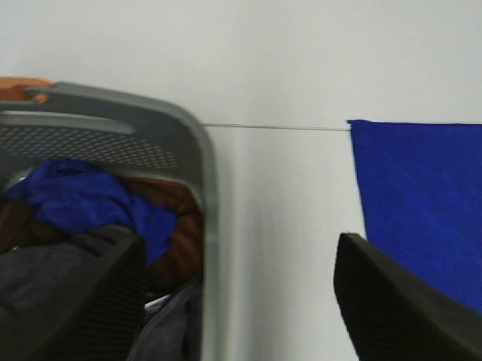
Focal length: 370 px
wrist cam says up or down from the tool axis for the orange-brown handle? For the fingers to point right at the orange-brown handle, the wrist-cam view says move up.
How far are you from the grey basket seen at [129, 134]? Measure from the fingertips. Distance from the fingertips to the grey basket: 0.255 m.
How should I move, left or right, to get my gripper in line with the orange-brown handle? The orange-brown handle is positioned to the gripper's left.
